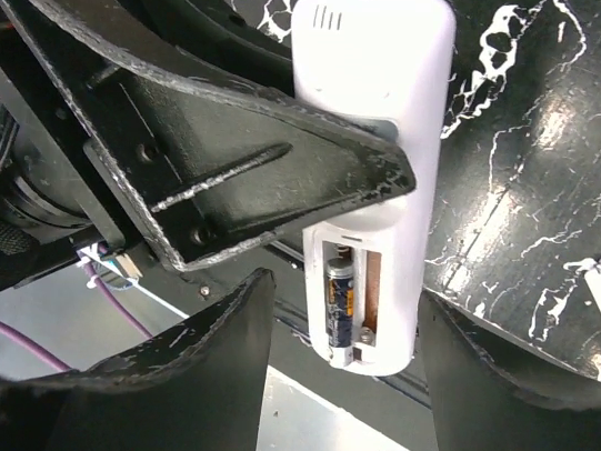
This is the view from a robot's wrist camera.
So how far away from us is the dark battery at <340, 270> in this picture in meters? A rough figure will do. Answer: 0.15 m
